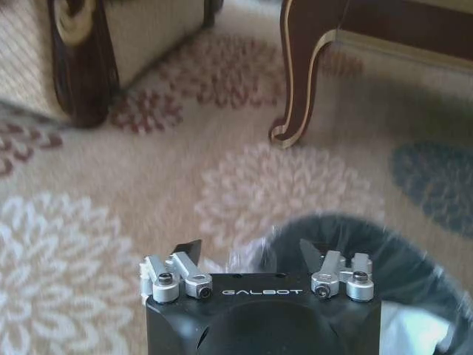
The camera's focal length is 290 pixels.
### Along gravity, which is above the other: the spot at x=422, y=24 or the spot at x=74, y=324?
spot at x=422, y=24

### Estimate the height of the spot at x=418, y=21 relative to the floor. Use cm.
36.7

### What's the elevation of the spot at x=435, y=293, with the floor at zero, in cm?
25.7

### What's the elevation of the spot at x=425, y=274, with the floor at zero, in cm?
26.0

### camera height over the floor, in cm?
51.6

